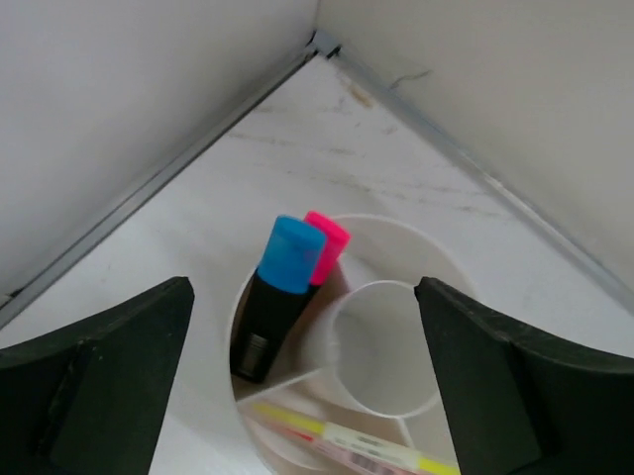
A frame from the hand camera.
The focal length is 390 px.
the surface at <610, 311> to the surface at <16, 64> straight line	0.480 m
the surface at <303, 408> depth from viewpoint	0.205 m
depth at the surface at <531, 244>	0.365 m
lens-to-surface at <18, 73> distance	0.183 m
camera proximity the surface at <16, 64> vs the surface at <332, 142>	the surface at <16, 64>
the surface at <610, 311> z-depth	0.363 m
